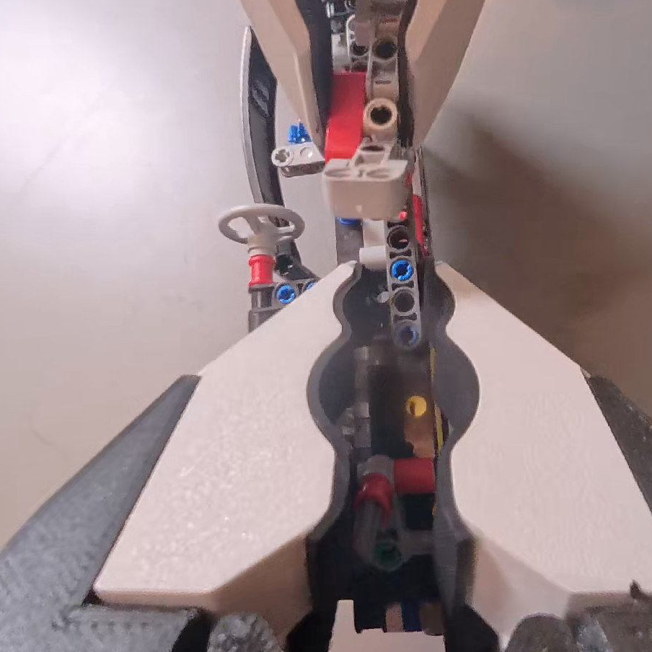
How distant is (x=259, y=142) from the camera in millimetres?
180

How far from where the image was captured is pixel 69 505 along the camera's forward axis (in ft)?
0.26

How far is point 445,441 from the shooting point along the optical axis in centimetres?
13.0

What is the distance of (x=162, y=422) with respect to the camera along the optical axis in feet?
0.30

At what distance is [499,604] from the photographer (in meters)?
0.07

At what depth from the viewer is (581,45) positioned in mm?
264

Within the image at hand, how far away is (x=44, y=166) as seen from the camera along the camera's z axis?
28.7cm

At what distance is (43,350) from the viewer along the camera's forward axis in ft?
0.85

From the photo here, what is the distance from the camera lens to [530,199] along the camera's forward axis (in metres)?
0.25
